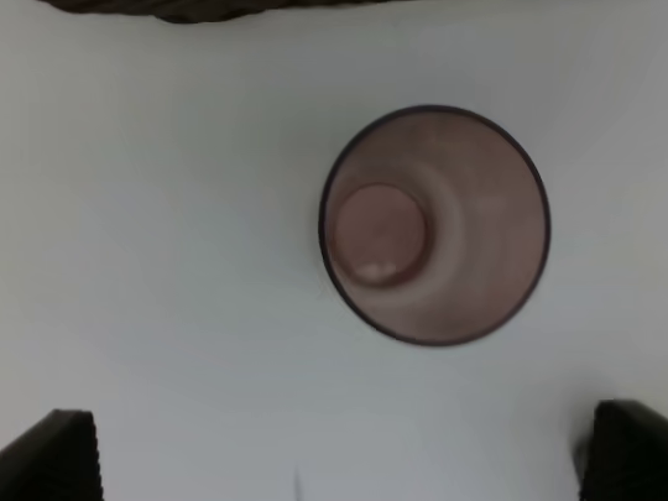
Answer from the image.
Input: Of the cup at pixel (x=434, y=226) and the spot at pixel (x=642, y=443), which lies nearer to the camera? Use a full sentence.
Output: In the depth comparison of the cup at pixel (x=434, y=226) and the spot at pixel (x=642, y=443), the closer one is the spot at pixel (x=642, y=443).
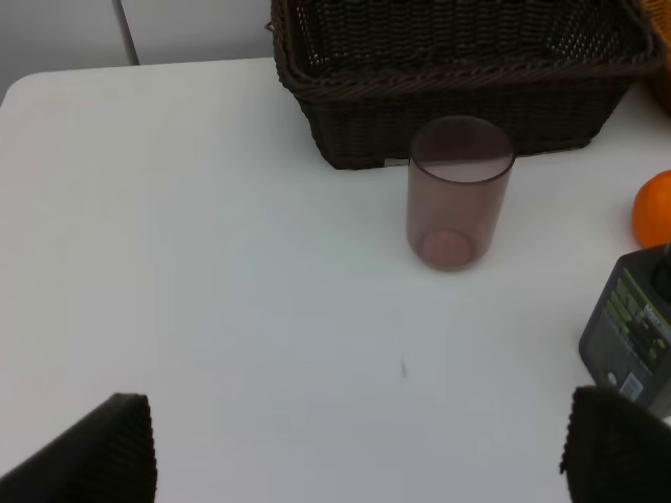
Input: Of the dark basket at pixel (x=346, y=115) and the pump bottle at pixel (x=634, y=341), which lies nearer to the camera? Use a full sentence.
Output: In the depth comparison of the dark basket at pixel (x=346, y=115) and the pump bottle at pixel (x=634, y=341), the closer one is the pump bottle.
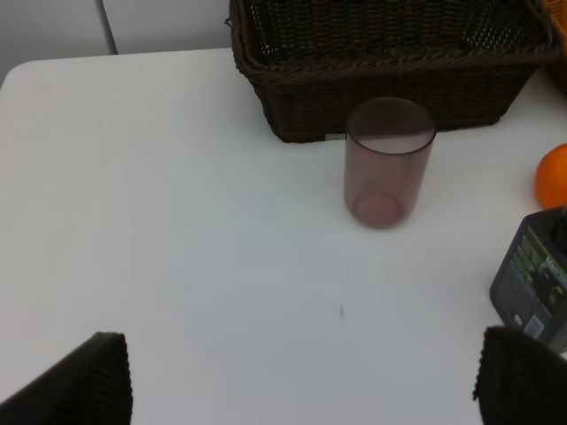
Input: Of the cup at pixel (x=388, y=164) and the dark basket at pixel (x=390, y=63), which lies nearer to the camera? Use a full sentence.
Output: In the depth comparison of the cup at pixel (x=388, y=164) and the dark basket at pixel (x=390, y=63), the closer one is the cup.
